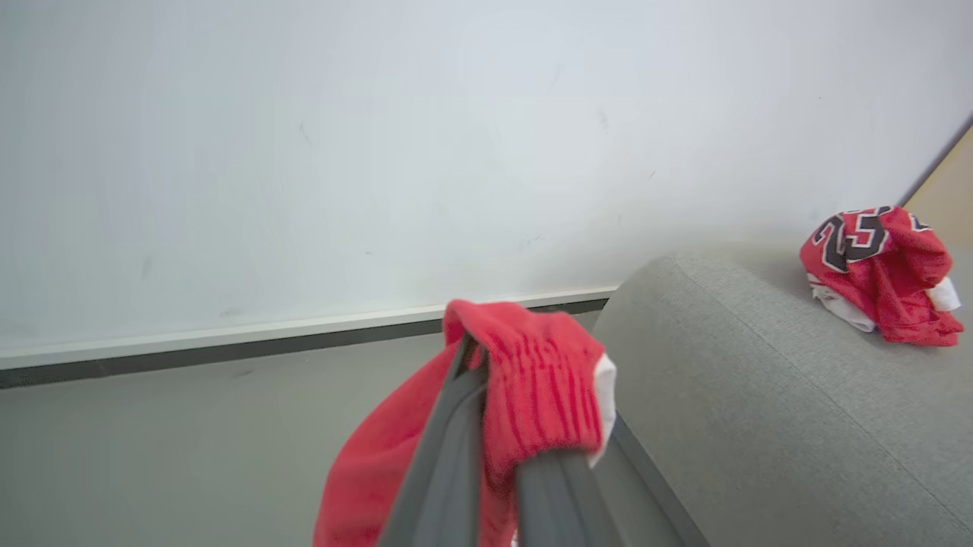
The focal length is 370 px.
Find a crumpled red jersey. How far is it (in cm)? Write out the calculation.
Position in the image: (882, 274)
Edges: (869, 208), (888, 341)
Span in pixels = √((888 - 869)² + (341 - 208)²) = 134 px
True span ≈ 13.9 cm
Distance from the camera = focal length · true span / span in pixels = 370 · 13.9 / 134 = 38.4 cm
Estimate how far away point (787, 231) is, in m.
1.052
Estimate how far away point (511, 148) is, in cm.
55.8
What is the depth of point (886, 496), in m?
0.295
